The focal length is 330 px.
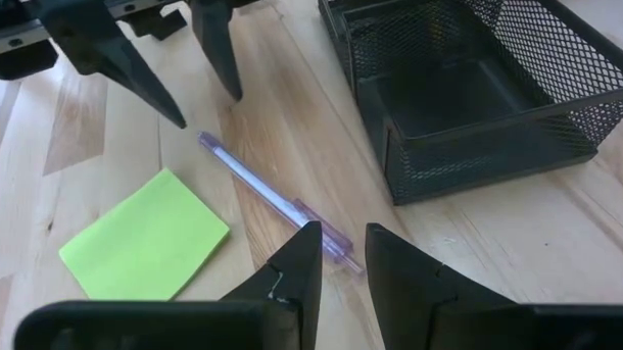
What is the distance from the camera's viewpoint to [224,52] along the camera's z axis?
0.666 feet

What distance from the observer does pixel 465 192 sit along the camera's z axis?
0.562ft

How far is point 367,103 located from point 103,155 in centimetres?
19.1

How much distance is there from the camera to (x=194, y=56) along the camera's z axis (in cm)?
29.2

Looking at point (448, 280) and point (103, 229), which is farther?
point (103, 229)

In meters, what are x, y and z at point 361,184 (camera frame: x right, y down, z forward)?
(0.028, 0.005, 0.186)

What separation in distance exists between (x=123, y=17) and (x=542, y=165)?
25.9 centimetres

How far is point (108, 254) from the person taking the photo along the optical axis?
0.19 m

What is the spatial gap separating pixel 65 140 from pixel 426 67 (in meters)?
0.28

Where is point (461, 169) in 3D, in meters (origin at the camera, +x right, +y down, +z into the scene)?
(0.076, -0.003, 0.167)

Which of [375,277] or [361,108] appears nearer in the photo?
[375,277]

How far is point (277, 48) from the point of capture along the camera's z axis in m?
0.28

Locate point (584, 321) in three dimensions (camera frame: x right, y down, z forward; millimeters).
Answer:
(30, 16, 35)

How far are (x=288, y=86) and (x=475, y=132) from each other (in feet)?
0.48

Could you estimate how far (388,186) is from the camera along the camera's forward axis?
0.575 ft

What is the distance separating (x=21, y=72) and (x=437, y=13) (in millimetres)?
256

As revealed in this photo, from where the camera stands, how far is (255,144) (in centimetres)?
21.8

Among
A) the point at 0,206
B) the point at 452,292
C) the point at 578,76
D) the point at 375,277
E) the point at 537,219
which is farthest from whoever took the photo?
the point at 0,206

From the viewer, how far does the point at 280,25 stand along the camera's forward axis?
11.67 inches

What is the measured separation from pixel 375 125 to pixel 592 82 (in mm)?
114

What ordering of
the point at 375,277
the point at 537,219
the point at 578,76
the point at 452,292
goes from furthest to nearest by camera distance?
the point at 578,76
the point at 537,219
the point at 375,277
the point at 452,292

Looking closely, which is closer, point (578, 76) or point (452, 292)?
point (452, 292)

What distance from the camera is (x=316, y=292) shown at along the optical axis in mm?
82
